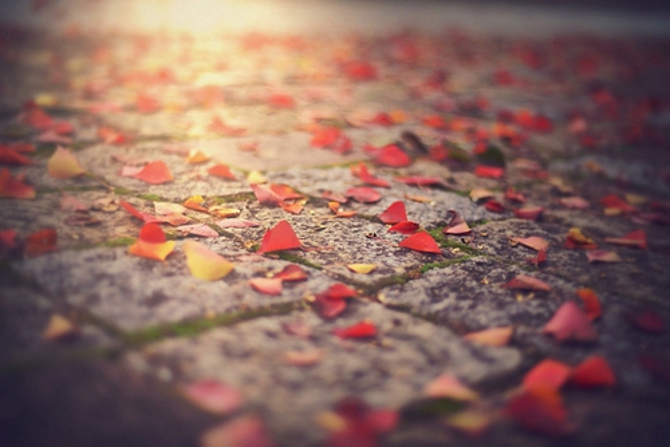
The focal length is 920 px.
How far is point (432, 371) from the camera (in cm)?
45.9
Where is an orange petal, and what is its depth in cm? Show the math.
Position in the image: (449, 388)
Edges: (425, 386), (477, 395)
Size in pixels = sqrt((477 - 425)^2 + (395 - 386)^2) = 53 px
Actual size: about 2.6 cm
Distance from the camera = focal length * actual size / size in pixels = 920 * 2.6 / 53 = 45.1 cm
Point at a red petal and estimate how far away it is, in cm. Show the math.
Position in the image: (539, 411)
Edges: (509, 400), (570, 426)
Size in pixels = sqrt((570 - 509)^2 + (426 - 400)^2) = 66 px
Actual size: about 3.0 cm
Distance from the camera = focal length * actual size / size in pixels = 920 * 3.0 / 66 = 41.8 cm
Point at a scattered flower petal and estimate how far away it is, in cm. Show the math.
Position in the image: (213, 396)
Edges: (180, 387), (243, 403)
Size in pixels = sqrt((243 - 180)^2 + (403 - 387)^2) = 65 px
Actual size: about 3.0 cm
Distance from the camera = focal length * actual size / size in pixels = 920 * 3.0 / 65 = 42.5 cm
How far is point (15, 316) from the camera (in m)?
0.453
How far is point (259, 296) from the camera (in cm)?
51.1
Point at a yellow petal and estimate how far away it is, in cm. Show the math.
Position in the image: (205, 262)
Edges: (184, 248), (225, 275)
Size in pixels = sqrt((225 - 184)^2 + (275 - 248)^2) = 49 px
Actual size: about 2.9 cm
Distance from the camera = focal length * actual size / size in pixels = 920 * 2.9 / 49 = 54.4 cm
